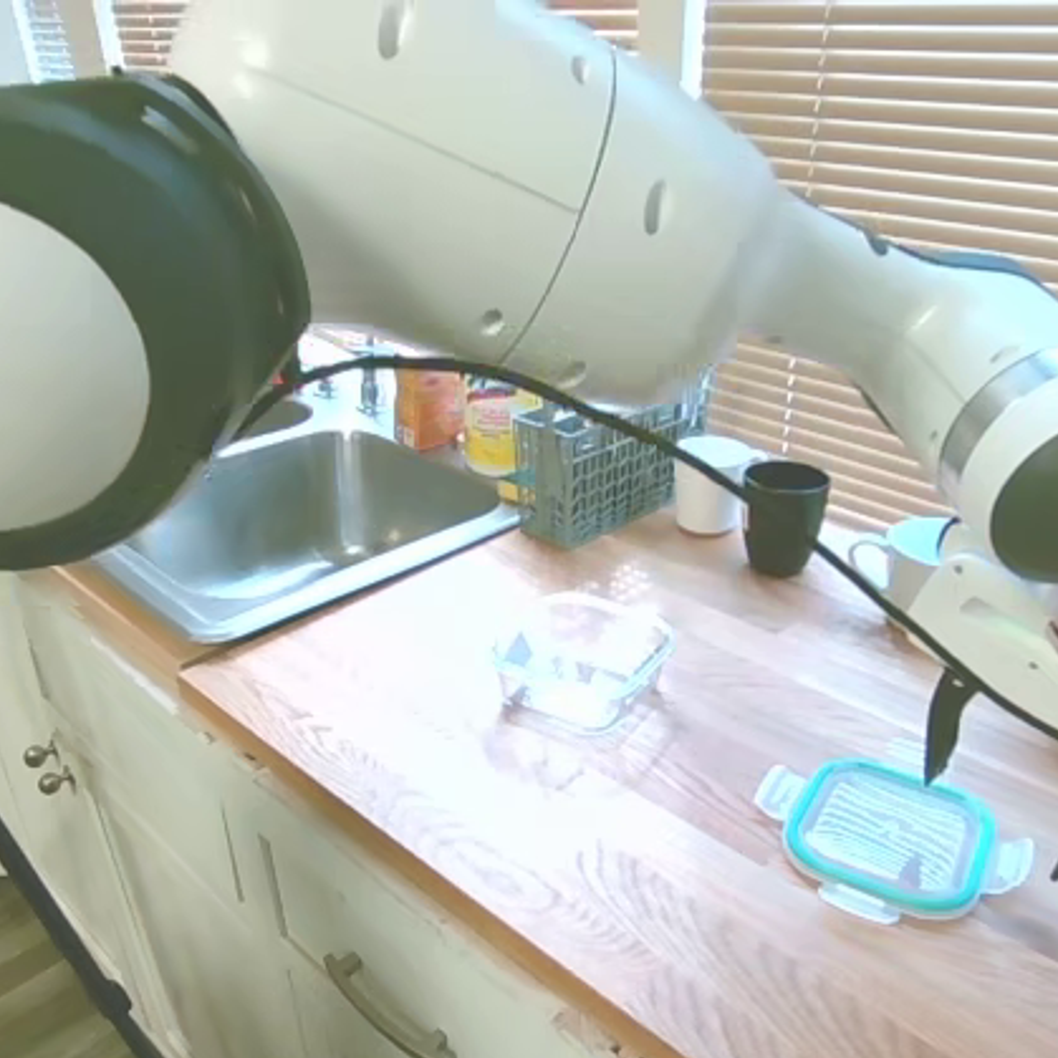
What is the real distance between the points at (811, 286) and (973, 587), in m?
0.21
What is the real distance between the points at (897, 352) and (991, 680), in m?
0.21
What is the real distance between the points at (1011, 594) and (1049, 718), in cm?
7.3
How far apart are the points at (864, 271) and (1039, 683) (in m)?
0.25
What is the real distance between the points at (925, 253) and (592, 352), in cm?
25.2
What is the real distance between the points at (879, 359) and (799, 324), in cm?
5.4
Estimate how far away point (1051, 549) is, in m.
0.39
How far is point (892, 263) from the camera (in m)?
0.44
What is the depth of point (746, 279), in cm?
29.8
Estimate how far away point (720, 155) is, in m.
0.28
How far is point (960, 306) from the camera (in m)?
0.44
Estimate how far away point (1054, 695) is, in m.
0.54
